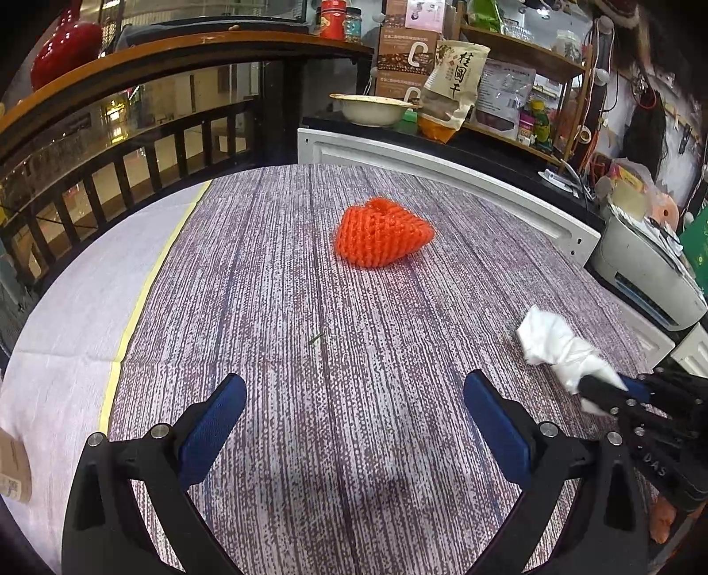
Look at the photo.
Judging from the image, how far is the spot at (305, 138) from the spot at (557, 427), in millimeters? Leave out the unit.
766
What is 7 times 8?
It's 56.
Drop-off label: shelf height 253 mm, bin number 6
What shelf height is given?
The shelf height given is 253 mm.
Checking: how far is the cream bowl at (374, 109) from my camera right now, in millimeters? Leave out the unit.
507
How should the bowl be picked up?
Grip it gently by the rim and keep it level in case there is something inside.
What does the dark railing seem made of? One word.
Wood
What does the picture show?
A robot gripper faces a table with an orange netted item on it, while another gripper at the right holds a white cloth or tissue, with shelves and a railing behind.
